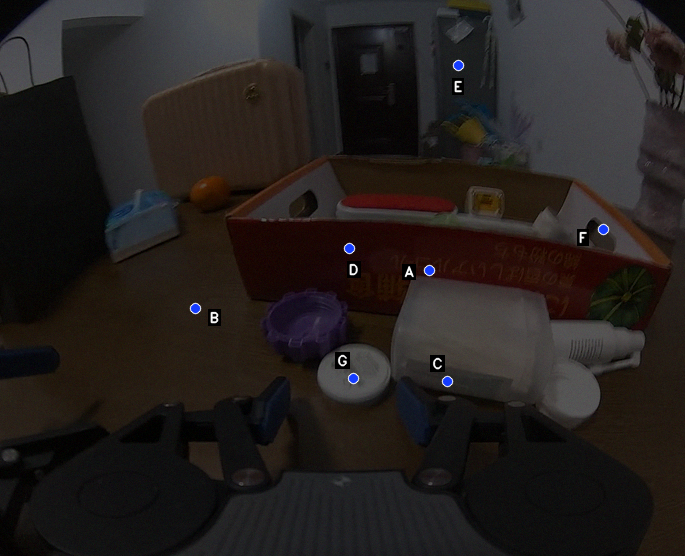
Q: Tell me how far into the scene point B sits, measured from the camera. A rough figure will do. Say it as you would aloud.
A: ten inches
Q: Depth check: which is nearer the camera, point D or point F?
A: point D
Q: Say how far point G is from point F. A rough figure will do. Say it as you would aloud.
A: eleven inches
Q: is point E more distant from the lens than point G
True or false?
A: true
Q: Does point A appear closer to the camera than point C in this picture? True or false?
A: false
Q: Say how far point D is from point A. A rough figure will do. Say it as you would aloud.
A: two inches
